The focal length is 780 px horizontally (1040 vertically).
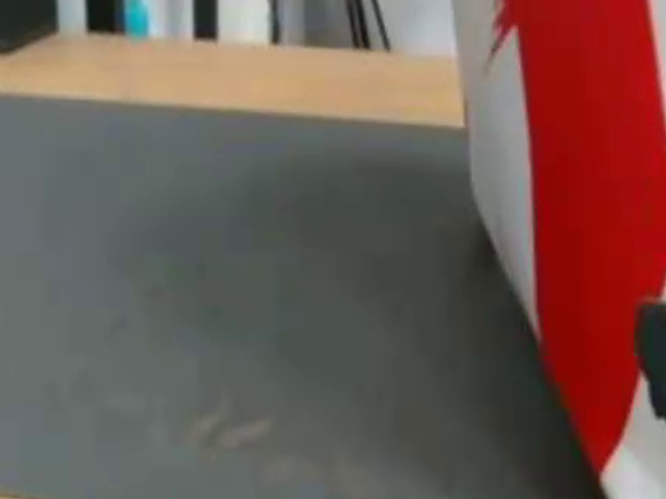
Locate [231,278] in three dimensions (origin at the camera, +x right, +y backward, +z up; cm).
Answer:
(-5.0, -37.7, -1.1)

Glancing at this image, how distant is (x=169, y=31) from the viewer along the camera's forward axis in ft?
5.032

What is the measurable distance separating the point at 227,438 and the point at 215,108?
369 millimetres

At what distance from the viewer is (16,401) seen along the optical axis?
28.6 cm

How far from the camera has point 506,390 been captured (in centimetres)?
31.9

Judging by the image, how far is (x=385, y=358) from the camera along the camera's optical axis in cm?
33.2

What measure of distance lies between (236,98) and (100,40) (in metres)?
0.261

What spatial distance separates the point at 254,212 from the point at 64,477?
0.207 metres

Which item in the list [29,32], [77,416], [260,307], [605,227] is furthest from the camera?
[29,32]

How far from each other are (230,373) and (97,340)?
6.0 centimetres

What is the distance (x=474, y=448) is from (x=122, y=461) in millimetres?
127

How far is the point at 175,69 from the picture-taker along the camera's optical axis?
0.723 metres

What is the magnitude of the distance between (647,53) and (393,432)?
0.445 ft

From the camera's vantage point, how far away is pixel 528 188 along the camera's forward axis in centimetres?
25.8

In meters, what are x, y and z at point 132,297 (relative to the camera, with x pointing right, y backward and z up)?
(-0.094, -0.356, -0.017)

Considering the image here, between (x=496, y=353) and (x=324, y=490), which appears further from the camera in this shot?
(x=496, y=353)

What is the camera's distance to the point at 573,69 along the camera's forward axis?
0.226 metres

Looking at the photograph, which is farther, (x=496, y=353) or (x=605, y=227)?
(x=496, y=353)

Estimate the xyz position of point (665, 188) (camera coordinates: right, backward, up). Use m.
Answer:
(0.082, -0.206, 0.011)

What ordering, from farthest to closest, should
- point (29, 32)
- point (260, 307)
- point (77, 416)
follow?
point (29, 32), point (260, 307), point (77, 416)

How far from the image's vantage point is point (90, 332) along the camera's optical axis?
12.99 inches

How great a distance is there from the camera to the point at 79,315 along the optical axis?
339 millimetres
